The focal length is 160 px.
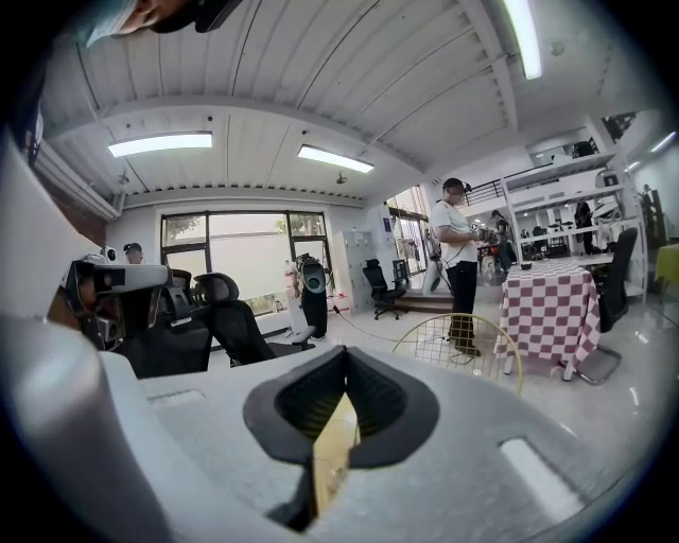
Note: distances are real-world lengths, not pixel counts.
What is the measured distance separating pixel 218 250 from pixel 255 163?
6.023 ft

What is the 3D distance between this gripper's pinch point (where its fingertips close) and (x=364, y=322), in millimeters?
3052

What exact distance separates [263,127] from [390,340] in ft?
10.976

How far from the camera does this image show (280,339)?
2.738 meters

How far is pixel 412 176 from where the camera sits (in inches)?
126.73

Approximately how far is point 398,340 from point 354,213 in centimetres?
358.7

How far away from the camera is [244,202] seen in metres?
2.833

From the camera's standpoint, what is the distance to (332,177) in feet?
10.285

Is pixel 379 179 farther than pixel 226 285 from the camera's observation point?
Yes

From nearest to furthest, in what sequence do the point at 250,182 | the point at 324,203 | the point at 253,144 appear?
the point at 253,144 < the point at 250,182 < the point at 324,203

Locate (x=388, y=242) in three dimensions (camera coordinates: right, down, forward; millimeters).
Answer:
(1554, -835, 5169)

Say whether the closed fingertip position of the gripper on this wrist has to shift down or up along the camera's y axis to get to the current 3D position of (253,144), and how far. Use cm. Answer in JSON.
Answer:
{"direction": "up", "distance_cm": 179.1}

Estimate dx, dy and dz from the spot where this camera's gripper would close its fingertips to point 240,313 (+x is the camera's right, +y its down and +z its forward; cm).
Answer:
(-47.5, 16.5, 56.3)

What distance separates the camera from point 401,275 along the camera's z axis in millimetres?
4913

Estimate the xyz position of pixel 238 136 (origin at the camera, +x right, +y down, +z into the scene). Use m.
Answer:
(-1.365, -1.725, 1.527)

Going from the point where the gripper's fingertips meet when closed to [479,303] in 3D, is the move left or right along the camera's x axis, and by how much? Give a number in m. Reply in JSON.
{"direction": "right", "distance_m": 2.533}

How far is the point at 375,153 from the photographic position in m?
2.468

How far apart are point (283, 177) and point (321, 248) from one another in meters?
1.924

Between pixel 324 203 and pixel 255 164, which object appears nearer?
pixel 255 164

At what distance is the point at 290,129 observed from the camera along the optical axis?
66.25 inches

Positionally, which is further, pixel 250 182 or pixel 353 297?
pixel 353 297

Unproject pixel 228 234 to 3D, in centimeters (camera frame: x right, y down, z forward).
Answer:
(-236.7, -67.9, 290.2)

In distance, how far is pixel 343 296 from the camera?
3598 mm

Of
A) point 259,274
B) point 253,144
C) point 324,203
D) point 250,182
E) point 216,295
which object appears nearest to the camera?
point 216,295

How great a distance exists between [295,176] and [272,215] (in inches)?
43.79

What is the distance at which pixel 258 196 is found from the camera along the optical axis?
288.7cm

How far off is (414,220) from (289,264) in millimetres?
5265
